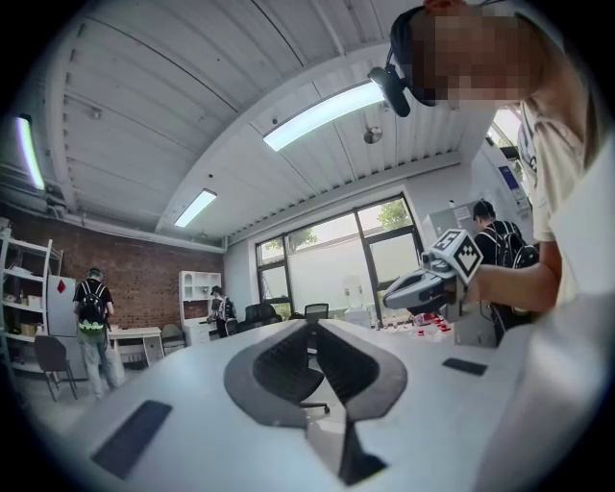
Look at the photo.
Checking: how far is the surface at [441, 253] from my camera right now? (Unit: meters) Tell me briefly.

The surface at [441, 253] lies at roughly 0.205 m from the camera.

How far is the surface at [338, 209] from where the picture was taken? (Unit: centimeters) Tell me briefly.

The estimated depth of the surface at [338, 209] from the camera is 267.0 cm.

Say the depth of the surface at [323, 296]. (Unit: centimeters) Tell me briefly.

The estimated depth of the surface at [323, 296] from the camera is 274.9 cm.

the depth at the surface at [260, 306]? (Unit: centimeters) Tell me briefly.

The distance between the lens and the surface at [260, 306] is 143.3 cm.

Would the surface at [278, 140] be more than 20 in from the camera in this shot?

yes

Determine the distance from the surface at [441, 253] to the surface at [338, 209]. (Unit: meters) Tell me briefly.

distance from the surface at [441, 253] to the surface at [338, 209] is roughly 2.586 m

